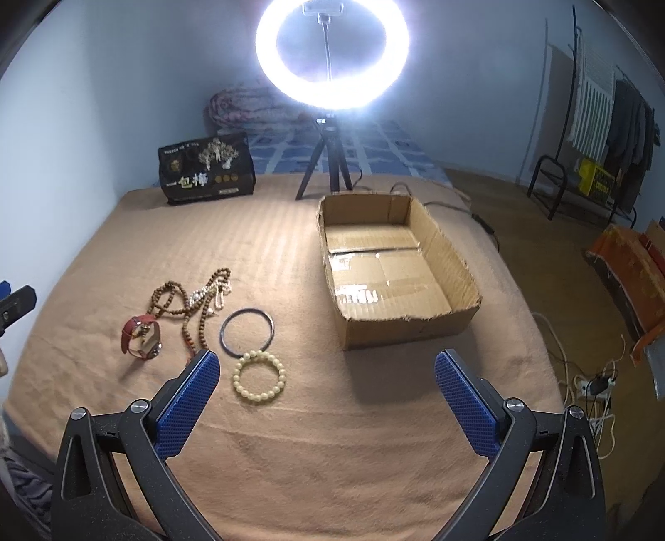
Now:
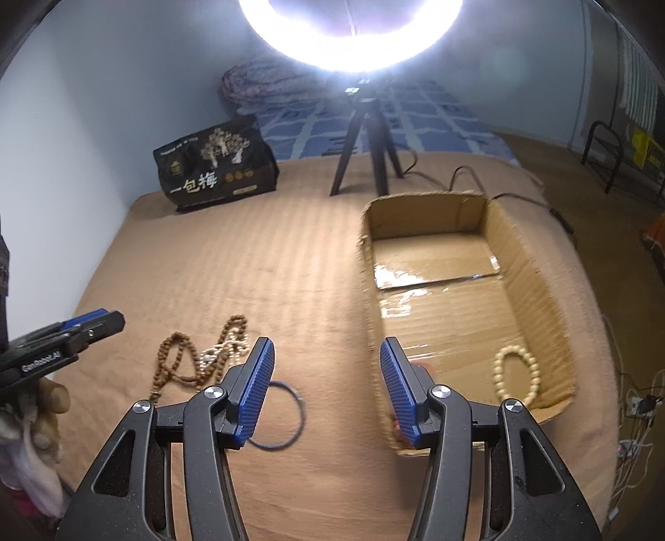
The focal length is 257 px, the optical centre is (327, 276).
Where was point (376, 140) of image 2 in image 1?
[334, 159]
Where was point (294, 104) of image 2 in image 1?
[268, 132]
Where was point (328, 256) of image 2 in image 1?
[293, 235]
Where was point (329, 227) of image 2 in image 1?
[294, 219]
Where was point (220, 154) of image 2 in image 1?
[214, 159]
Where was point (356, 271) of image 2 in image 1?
[313, 243]
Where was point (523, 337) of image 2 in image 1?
[437, 282]
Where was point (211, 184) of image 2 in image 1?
[202, 183]
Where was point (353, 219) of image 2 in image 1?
[312, 214]
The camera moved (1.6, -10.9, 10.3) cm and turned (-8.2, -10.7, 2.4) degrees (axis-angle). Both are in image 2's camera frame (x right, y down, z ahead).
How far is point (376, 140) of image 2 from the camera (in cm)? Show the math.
Match in image 1: (334, 159)
Lens distortion: too large to triangulate
Estimated depth ≈ 29.5 cm
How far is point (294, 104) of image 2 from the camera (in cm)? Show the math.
Match in image 1: (268, 132)
Lens distortion: too large to triangulate
Estimated depth ≈ 88.2 cm
